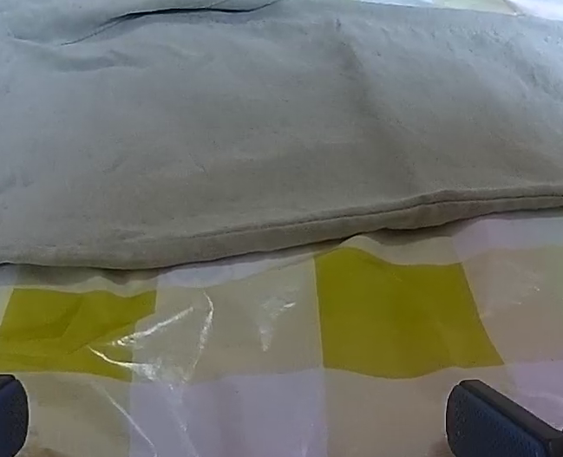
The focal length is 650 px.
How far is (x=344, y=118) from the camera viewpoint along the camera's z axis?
0.948ft

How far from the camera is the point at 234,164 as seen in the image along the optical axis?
270 mm

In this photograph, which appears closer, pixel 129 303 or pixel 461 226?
pixel 129 303

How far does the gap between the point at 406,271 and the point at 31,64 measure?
0.25 metres

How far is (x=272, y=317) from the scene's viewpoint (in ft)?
0.65

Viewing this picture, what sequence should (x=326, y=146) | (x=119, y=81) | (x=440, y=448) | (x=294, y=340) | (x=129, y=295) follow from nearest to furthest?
(x=440, y=448) → (x=294, y=340) → (x=129, y=295) → (x=326, y=146) → (x=119, y=81)

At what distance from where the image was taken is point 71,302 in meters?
0.21

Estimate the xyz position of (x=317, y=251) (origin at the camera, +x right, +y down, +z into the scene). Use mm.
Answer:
(13, 8, 229)

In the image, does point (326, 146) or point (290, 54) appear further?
point (290, 54)

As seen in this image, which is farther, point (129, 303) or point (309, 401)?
point (129, 303)

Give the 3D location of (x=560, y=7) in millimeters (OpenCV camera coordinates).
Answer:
(197, -153, 402)

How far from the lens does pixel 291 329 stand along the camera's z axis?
194mm

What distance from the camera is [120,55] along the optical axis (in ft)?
1.11

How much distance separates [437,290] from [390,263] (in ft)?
0.06

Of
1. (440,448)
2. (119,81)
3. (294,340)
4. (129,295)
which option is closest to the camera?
(440,448)

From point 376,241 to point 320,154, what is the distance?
0.06m

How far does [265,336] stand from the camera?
19.1cm

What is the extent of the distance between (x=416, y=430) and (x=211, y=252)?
102 mm

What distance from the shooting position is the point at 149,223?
0.24 metres

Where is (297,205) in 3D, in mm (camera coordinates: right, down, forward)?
(6, -8, 244)

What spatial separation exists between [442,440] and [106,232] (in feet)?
0.48

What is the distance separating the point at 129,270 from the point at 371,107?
0.14m

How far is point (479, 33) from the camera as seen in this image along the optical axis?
354 millimetres
